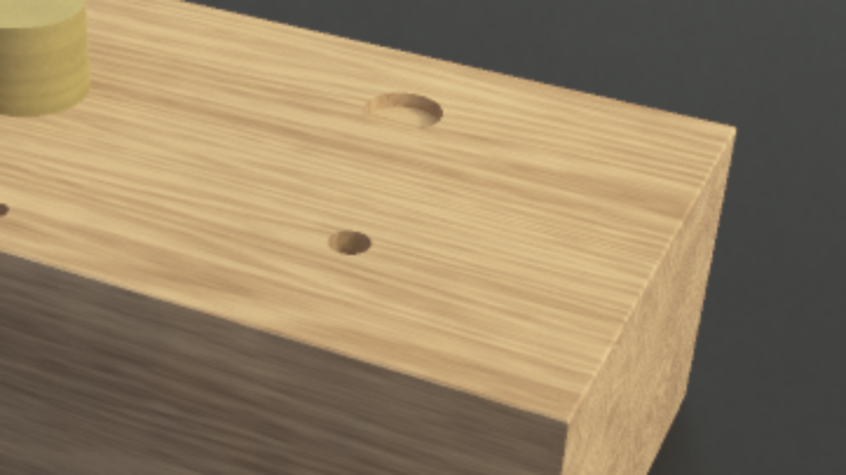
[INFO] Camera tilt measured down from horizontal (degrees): 32
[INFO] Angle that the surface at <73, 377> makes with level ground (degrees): 90
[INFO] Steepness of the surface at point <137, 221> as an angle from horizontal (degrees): 0
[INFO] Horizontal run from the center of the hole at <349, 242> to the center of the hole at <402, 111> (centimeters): 5.4
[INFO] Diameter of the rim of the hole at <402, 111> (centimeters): 1.7
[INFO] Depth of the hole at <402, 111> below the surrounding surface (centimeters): 0.4
